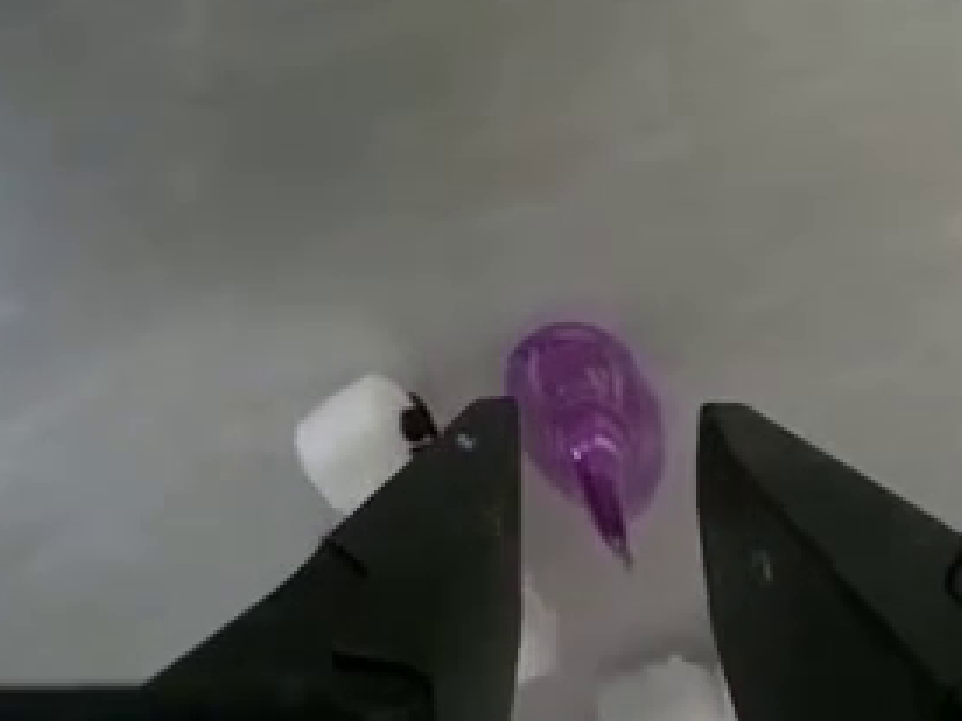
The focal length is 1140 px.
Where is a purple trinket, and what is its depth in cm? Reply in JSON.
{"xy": [582, 400], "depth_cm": 12.1}
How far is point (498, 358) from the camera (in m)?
0.122
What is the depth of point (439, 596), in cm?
6.8
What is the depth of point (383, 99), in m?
0.110
